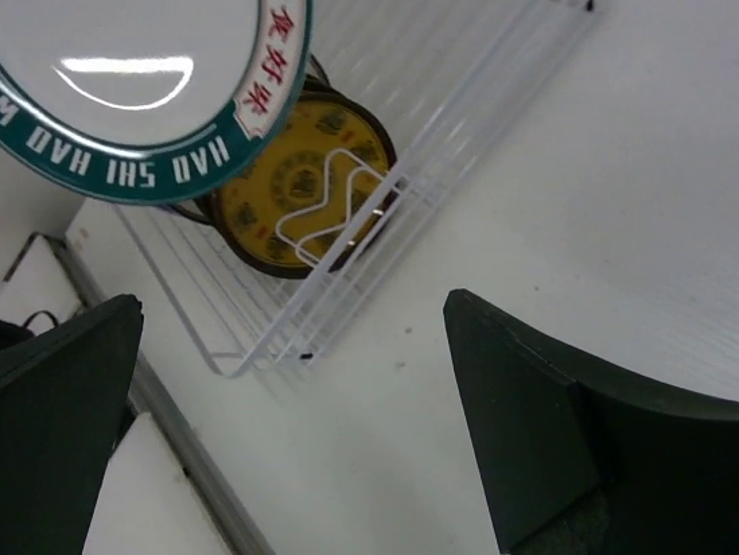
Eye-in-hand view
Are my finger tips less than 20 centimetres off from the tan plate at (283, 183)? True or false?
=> False.
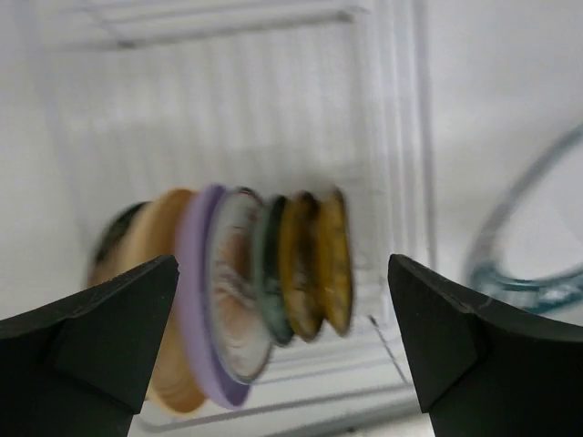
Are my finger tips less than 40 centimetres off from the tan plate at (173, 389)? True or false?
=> True.
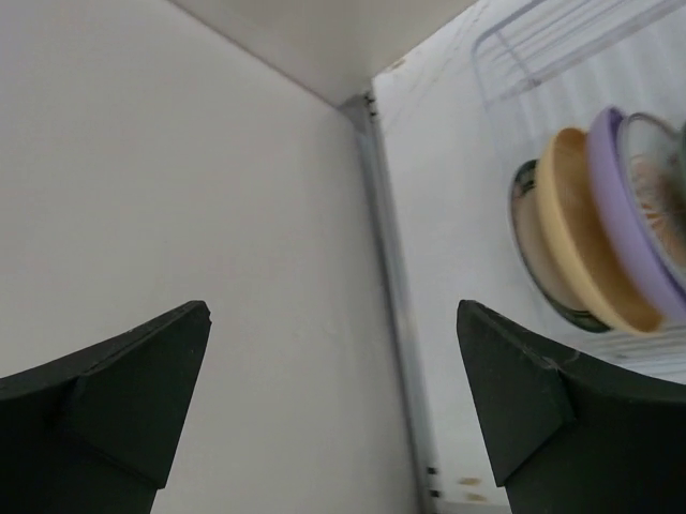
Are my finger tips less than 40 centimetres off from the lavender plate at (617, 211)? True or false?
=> True.
